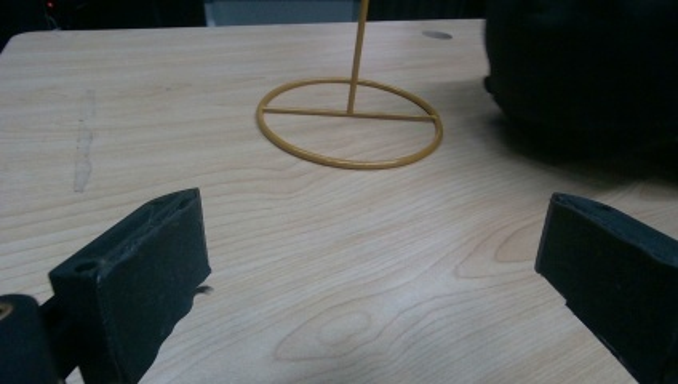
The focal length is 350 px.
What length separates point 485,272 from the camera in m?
0.182

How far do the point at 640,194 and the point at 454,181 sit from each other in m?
0.140

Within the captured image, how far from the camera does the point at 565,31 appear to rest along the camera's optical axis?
206 millimetres

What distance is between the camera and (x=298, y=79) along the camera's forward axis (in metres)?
0.367

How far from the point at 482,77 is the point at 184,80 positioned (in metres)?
0.336

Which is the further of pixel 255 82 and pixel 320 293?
pixel 255 82

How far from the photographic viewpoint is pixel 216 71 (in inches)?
14.31

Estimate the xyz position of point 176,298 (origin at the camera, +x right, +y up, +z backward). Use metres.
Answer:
(-0.036, -0.024, -0.077)

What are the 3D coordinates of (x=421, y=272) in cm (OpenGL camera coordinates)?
(4.2, -4.1, -17.8)

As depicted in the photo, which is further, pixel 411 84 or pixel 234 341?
pixel 411 84

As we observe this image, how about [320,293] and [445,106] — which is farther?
[445,106]

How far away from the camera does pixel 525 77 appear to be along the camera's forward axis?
0.239m

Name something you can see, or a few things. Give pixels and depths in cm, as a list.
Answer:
- cap (584, 82): 21.7 cm

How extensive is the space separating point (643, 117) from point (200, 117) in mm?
315

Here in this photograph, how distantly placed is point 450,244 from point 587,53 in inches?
5.60

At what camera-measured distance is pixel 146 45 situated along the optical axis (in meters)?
0.409

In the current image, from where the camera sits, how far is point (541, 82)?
0.761ft

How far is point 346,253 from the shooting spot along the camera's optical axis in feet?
0.603
